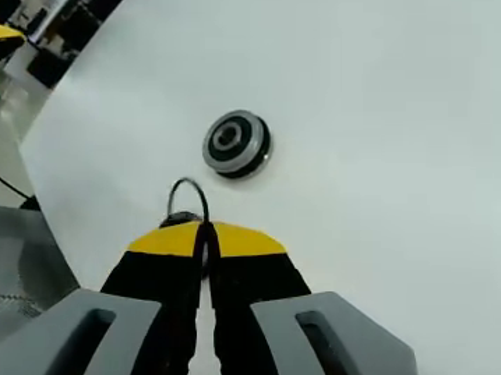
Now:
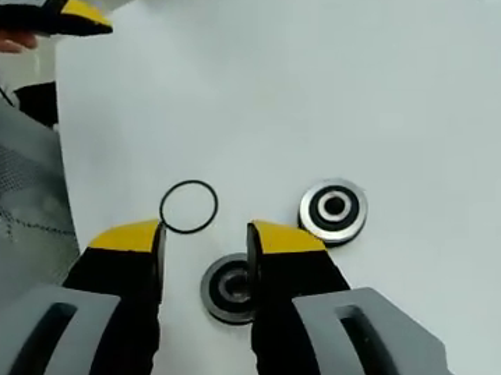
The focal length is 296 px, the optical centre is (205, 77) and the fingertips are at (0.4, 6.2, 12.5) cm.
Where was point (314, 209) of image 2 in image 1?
[212, 147]
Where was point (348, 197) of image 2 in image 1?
[237, 122]
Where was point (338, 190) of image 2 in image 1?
[230, 121]
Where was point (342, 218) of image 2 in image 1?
[237, 142]
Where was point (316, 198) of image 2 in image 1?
[212, 136]
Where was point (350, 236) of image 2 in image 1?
[255, 157]
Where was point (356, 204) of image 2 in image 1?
[247, 125]
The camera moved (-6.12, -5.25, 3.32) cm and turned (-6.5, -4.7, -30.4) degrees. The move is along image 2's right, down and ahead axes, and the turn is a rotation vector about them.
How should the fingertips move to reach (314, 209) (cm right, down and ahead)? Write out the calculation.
In image 1: (212, 147)
Lens distortion: too large to triangulate
Estimated depth: about 15.2 cm
Right of the camera: about 6.4 cm
Down from the camera: about 7.7 cm
Offset = (right, down, depth) - fingertips = (6.4, 7.7, 15.2) - (0.4, 6.2, 12.5) = (6.0, 1.5, 2.7) cm
Between the fingers? no
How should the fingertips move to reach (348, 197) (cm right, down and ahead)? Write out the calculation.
In image 1: (237, 122)
Lens distortion: too large to triangulate
Estimated depth: about 15.0 cm
Right of the camera: about 8.4 cm
Down from the camera: about 7.1 cm
Offset = (right, down, depth) - fingertips = (8.4, 7.1, 15.0) - (0.4, 6.2, 12.5) = (8.0, 0.9, 2.5) cm
Between the fingers? no
